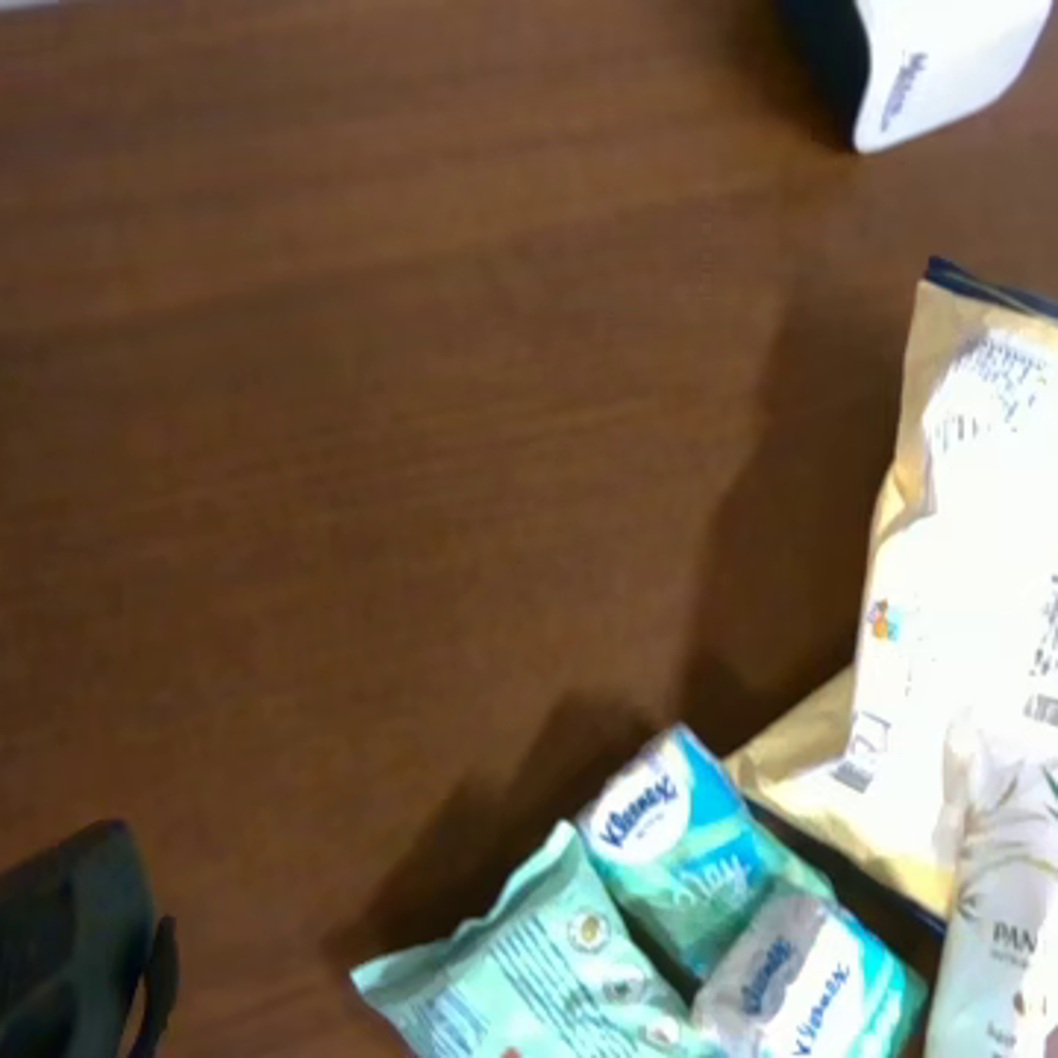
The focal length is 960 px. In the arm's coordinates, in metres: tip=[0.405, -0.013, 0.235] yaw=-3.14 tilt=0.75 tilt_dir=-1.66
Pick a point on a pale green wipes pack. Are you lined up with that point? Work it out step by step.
Pale green wipes pack: at (542, 985)
Where the gripper would land if it went straight down: (563, 834)
Gap right in the picture ≈ -0.005 m
Gap up in the picture ≈ -0.043 m
Picture right, in the arm's axes = (cos(yaw), sin(yaw)) = (cos(-3.14), sin(-3.14)) = (-1.000, -0.002)
Picture up, in the arm's axes = (-sin(yaw), cos(yaw)) = (0.002, -1.000)
Move = gap right × picture right + gap up × picture up = -0.005 × (-1.000, -0.002) + (-0.043) × (0.002, -1.000) = (0.005, 0.043) m
Goal = tip + move = (0.405, -0.013) + (0.005, 0.043) = (0.410, 0.030) m
Distance to move = √(0.005² + 0.043²) = 0.043 m
Lined up (within 0.02 m)? 0.043 ≥ 0.02, so no
